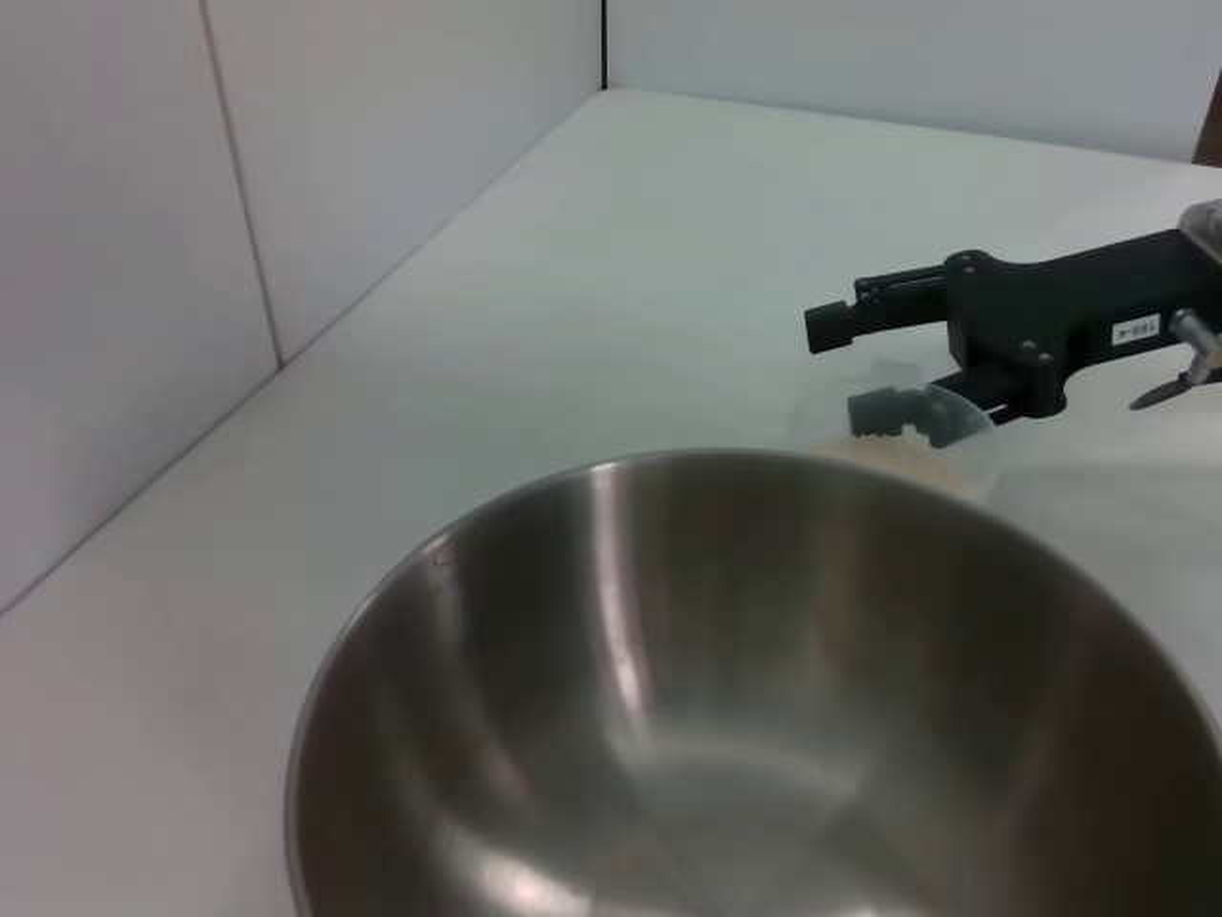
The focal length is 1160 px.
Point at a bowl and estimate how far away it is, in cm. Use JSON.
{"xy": [764, 709], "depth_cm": 39.2}
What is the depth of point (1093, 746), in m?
0.328
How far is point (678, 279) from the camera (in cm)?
63.3
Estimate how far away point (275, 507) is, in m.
0.490
